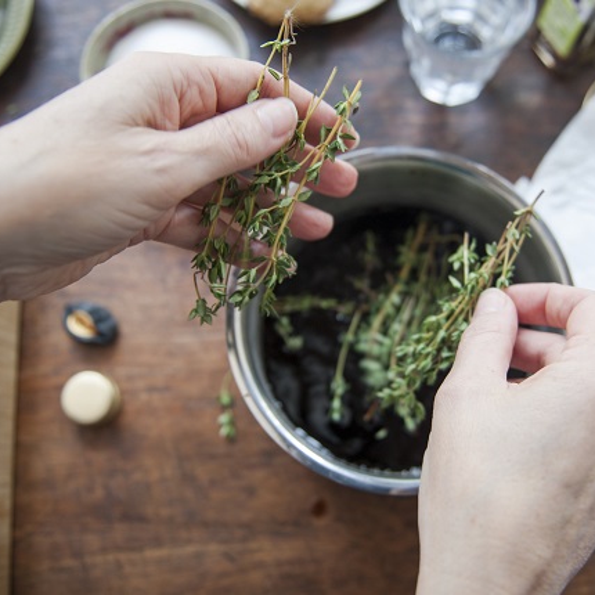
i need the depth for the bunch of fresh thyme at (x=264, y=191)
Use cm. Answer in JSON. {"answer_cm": 36.5}
